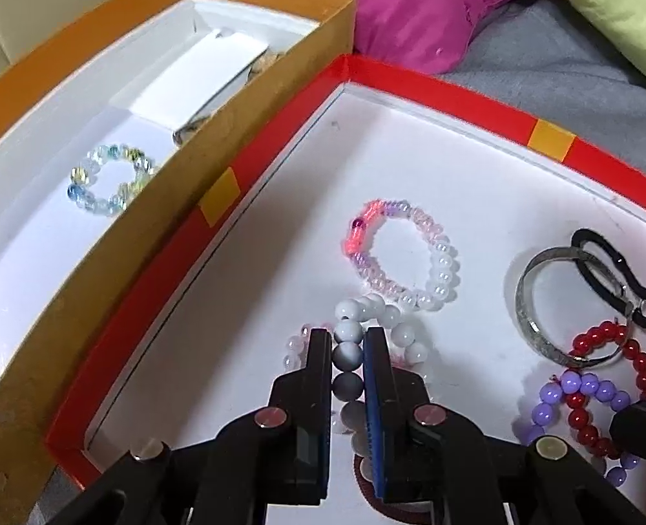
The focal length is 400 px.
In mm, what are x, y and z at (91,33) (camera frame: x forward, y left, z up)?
(231, 182, 172)

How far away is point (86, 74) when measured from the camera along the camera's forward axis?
208 millimetres

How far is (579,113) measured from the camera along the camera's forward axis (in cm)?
25.4

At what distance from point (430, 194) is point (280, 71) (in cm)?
10.0

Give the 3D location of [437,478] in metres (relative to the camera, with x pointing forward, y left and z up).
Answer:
(0.066, -0.021, -0.042)

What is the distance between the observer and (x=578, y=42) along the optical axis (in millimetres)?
310

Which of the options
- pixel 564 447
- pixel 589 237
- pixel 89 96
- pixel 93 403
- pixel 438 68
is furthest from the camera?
pixel 438 68

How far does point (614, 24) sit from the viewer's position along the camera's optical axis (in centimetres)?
25.3

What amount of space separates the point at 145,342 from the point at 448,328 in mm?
132

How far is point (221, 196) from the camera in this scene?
17.7cm

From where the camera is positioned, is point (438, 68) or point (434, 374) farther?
point (438, 68)

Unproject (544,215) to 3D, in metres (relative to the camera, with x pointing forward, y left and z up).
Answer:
(0.192, -0.120, 0.024)

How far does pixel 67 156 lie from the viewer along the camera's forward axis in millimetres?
213

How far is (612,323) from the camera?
0.498ft

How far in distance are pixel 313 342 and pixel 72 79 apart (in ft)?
0.752

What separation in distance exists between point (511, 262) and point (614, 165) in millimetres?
97

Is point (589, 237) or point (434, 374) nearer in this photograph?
point (434, 374)

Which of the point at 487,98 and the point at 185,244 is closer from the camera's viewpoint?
the point at 185,244

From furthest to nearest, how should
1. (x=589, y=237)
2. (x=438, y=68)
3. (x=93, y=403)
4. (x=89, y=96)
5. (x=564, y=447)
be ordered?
(x=438, y=68) > (x=89, y=96) > (x=589, y=237) > (x=93, y=403) > (x=564, y=447)

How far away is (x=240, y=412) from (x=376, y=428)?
0.283ft

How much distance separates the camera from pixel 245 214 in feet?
0.637

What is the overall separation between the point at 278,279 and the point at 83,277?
0.085 m

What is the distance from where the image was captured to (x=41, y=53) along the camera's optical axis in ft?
0.667
